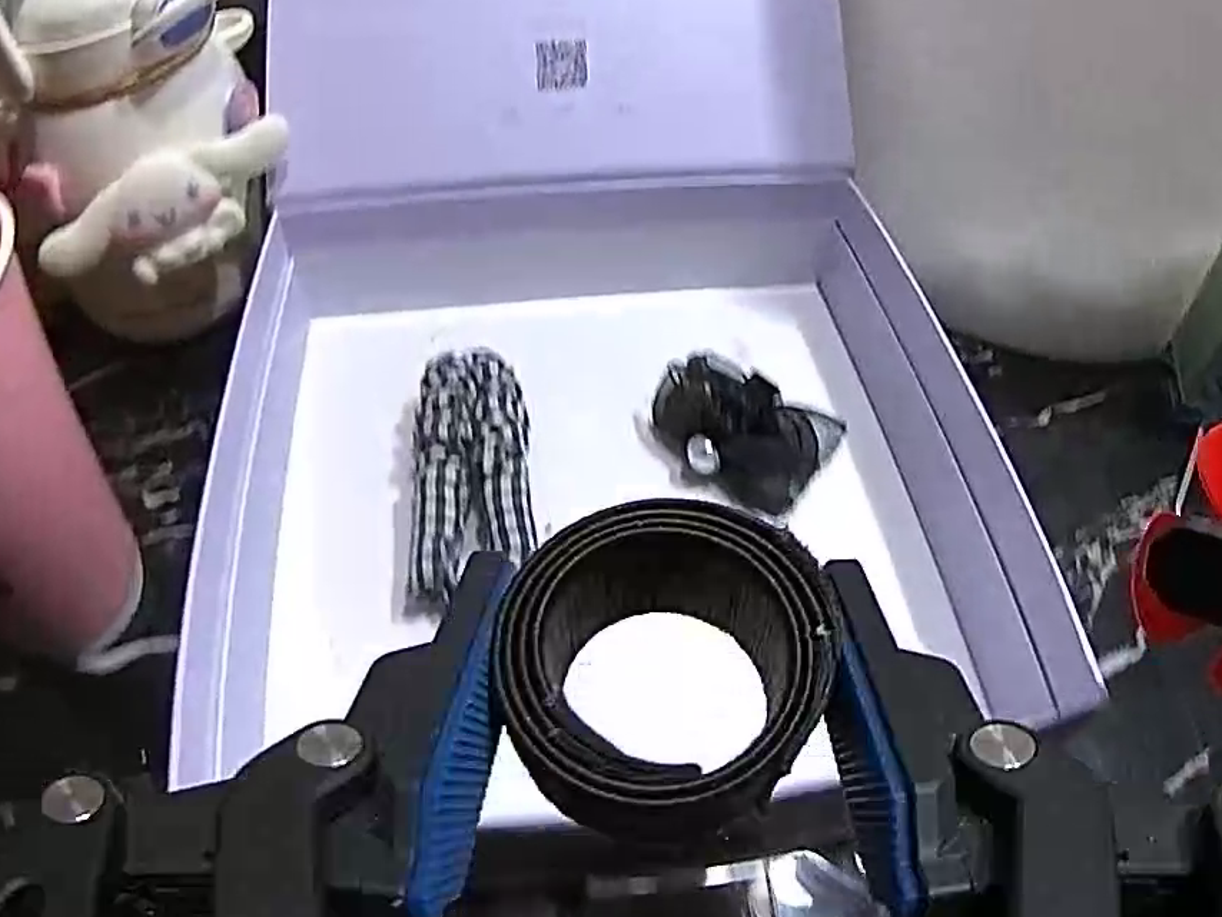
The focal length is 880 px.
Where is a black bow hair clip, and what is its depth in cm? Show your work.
Location: (740, 429)
Opposite edges: (656, 387), (814, 477)
Apparent size = sqrt((814 - 656)^2 + (477 - 387)^2) = 182 px
Real size: about 6.1 cm
Distance from the camera = focal length * real size / apparent size = 880 * 6.1 / 182 = 29.5 cm
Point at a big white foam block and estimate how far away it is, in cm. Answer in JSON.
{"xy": [1091, 29], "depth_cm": 27.3}
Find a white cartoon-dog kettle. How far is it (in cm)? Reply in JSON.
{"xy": [125, 115], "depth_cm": 25.1}
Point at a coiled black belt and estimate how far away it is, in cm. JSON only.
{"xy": [671, 673], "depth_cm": 24.4}
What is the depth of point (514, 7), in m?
0.308
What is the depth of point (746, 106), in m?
0.325
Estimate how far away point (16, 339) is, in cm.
17.1
